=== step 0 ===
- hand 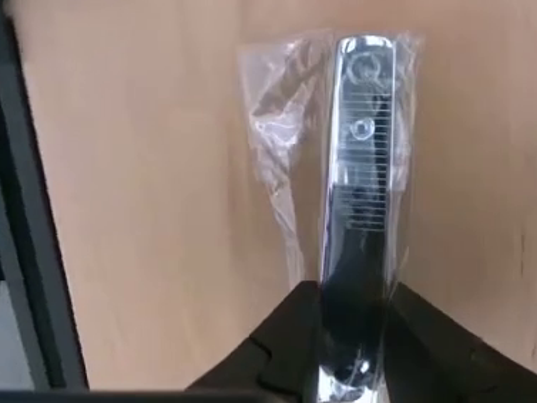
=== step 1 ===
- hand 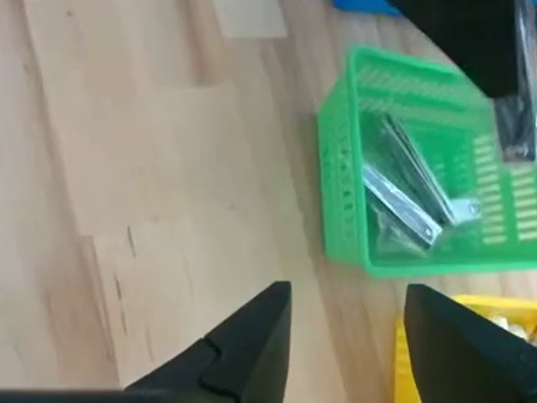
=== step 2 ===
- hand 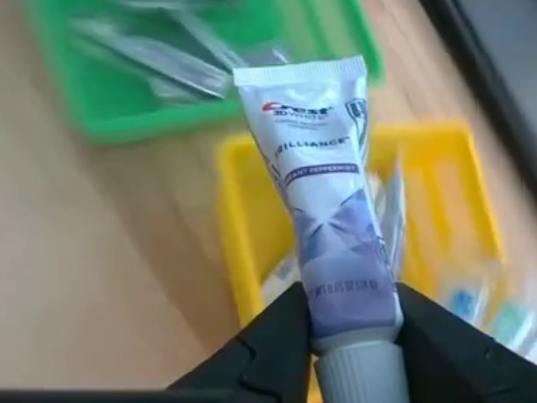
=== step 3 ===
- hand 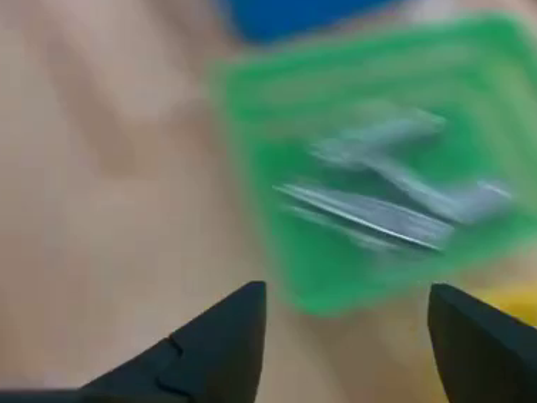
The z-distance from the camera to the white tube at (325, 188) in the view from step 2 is 0.092 m.
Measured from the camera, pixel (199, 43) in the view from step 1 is 0.255 m away.
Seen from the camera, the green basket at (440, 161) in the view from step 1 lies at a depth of 0.307 m.
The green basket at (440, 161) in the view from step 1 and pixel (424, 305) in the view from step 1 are 0.241 m apart.
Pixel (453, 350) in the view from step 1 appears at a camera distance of 0.074 m.
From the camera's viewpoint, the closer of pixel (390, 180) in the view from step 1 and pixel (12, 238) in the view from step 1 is pixel (12, 238) in the view from step 1.
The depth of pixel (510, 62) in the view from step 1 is 0.145 m.
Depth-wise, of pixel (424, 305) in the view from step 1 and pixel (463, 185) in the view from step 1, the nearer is pixel (424, 305) in the view from step 1.
